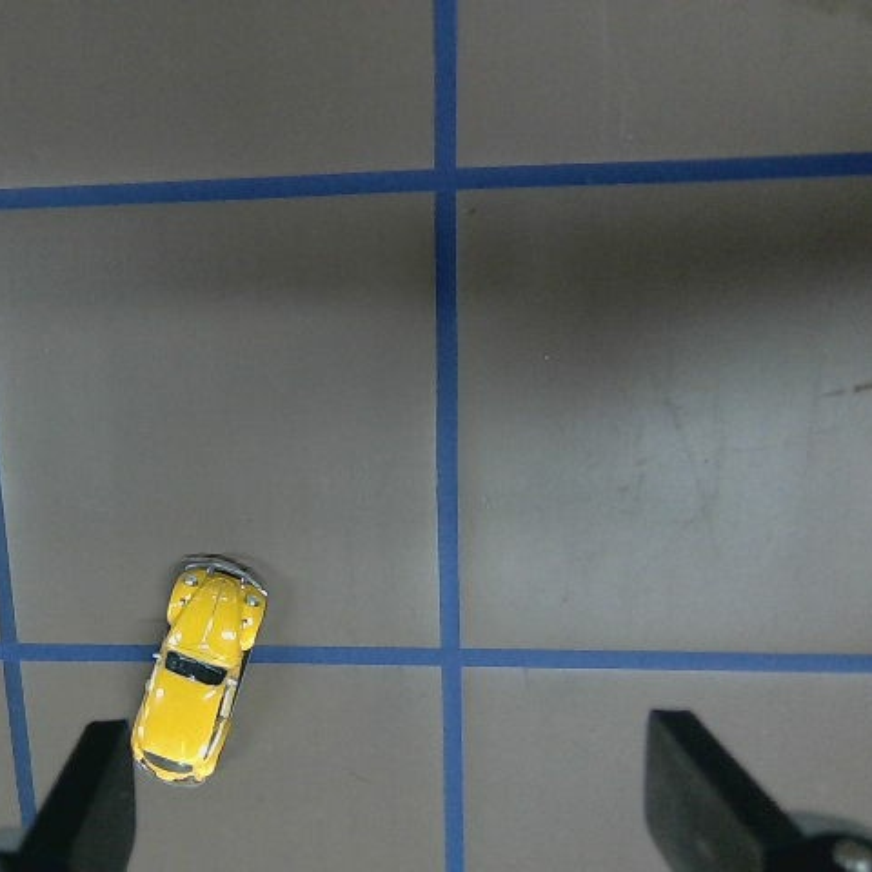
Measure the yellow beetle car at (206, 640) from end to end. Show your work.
True size ≈ 12.0 cm
Endpoints: (166, 782), (230, 560)
Size in the image = √((230 - 166)² + (782 - 560)²) = 231 px
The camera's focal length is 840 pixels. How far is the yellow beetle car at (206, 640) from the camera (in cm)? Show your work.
Distance = focal length · true size / size in the image = 840 · 12.0 / 231 = 43.6 cm
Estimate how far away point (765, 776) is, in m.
0.43
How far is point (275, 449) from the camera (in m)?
0.43
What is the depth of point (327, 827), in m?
0.46
